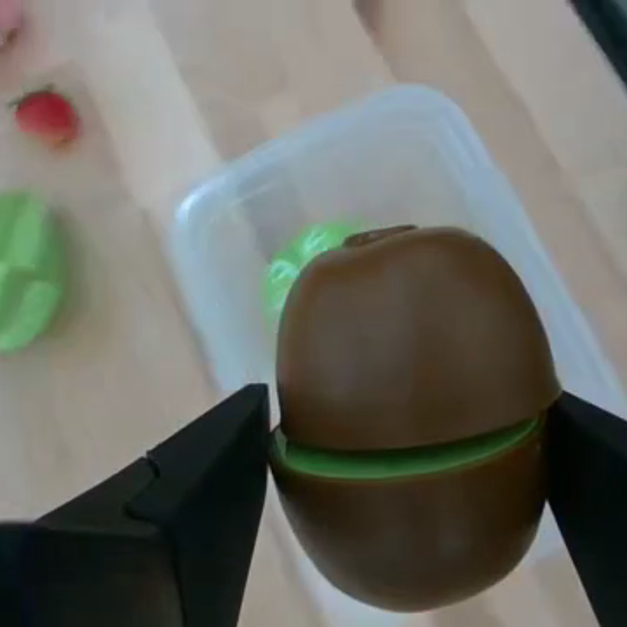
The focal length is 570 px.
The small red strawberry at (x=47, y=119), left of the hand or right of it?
left
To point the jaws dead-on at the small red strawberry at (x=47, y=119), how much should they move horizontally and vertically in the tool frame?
16.5cm left, then 5.4cm up
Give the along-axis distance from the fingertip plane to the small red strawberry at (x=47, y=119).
19.7cm
